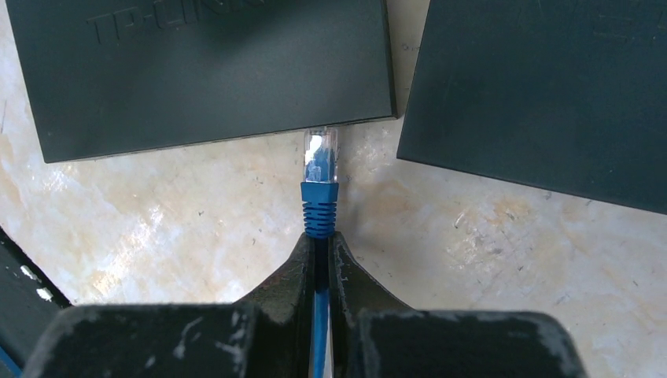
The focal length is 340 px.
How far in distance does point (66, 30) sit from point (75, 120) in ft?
0.12

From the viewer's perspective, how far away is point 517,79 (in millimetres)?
102

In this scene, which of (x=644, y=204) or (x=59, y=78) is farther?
(x=59, y=78)

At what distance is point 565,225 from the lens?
0.420ft

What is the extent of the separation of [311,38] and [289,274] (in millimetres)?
77

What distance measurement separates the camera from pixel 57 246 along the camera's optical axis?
0.641 ft

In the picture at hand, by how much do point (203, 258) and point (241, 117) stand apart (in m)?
0.08

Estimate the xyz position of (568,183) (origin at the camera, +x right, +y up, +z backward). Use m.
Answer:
(0.072, 0.002, -0.103)

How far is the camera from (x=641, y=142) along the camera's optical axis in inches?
3.82

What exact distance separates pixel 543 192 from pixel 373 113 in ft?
0.24

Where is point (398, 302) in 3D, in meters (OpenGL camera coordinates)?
(0.015, -0.025, -0.077)

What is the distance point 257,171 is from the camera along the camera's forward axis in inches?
6.15

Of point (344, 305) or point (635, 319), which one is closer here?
point (344, 305)

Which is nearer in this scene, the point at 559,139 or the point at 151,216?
the point at 559,139

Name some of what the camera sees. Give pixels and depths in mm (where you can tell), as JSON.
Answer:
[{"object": "switch", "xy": [204, 71], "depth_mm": 127}, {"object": "blue cable", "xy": [318, 315]}, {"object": "plug", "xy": [320, 169], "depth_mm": 129}]

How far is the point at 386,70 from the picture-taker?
0.361 feet

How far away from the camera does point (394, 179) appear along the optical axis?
14.1cm

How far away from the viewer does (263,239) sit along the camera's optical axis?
6.34 inches
